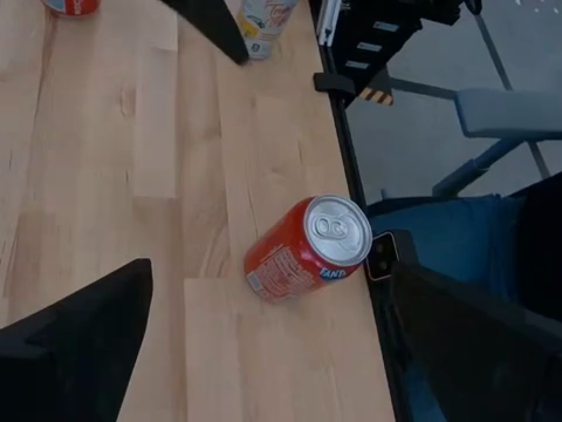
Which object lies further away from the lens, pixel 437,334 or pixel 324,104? pixel 324,104
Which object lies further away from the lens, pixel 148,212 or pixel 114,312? pixel 148,212
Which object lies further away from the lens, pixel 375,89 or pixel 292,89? pixel 375,89
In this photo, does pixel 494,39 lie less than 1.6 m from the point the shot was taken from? No.
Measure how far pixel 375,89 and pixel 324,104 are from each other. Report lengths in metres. 1.504
